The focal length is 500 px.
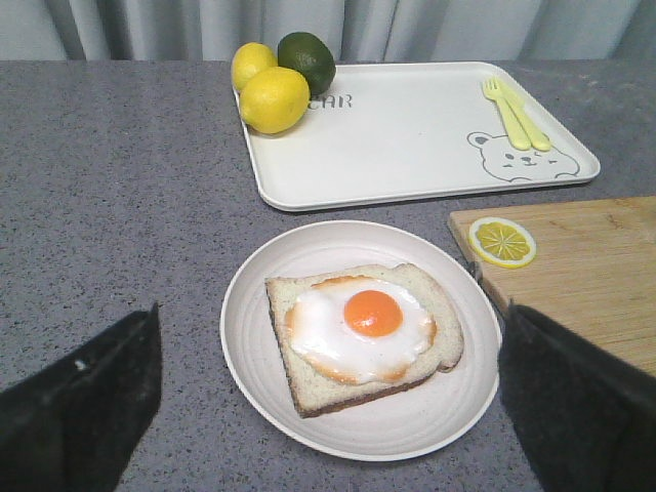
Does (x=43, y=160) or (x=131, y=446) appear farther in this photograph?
(x=43, y=160)

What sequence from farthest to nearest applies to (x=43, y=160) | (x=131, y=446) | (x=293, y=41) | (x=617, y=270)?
(x=293, y=41)
(x=43, y=160)
(x=617, y=270)
(x=131, y=446)

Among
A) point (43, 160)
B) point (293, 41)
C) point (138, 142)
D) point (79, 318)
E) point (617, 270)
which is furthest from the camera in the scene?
point (293, 41)

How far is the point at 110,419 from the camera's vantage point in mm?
81

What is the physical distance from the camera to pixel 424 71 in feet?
2.266

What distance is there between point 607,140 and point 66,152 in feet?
2.002

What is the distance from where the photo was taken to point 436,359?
13.77 inches

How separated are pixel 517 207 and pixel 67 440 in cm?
46.7

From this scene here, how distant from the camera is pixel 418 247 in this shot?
41.8cm

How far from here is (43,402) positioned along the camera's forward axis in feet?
0.223

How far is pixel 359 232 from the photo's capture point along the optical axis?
0.428 meters

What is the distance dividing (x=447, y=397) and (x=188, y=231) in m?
0.249

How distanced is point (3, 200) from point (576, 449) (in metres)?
0.487

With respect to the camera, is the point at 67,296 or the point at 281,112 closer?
the point at 67,296

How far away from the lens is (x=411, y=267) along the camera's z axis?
15.93 inches

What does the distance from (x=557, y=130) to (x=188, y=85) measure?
0.446 m

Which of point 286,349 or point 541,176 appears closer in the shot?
point 286,349

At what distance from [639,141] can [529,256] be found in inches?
12.16

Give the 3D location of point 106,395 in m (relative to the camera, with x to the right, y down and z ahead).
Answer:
(-0.035, 0.027, 0.080)

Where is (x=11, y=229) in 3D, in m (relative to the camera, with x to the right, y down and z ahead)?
(-0.261, 0.005, 0.418)

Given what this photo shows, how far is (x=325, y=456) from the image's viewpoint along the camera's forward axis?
312mm

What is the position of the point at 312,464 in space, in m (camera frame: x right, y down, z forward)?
(-0.010, 0.147, 0.307)

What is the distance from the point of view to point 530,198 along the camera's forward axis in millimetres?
521
